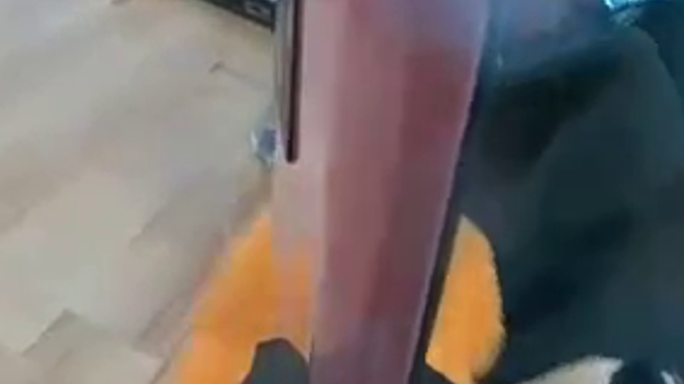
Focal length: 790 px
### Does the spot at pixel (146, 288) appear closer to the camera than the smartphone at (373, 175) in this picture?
Nope

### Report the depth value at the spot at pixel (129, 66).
51.1 centimetres

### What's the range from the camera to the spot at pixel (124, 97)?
47.5 centimetres

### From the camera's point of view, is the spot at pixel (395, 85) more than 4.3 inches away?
Nope

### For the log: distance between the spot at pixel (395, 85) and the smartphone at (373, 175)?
0.8 centimetres

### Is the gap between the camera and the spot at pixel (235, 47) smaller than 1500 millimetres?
Yep

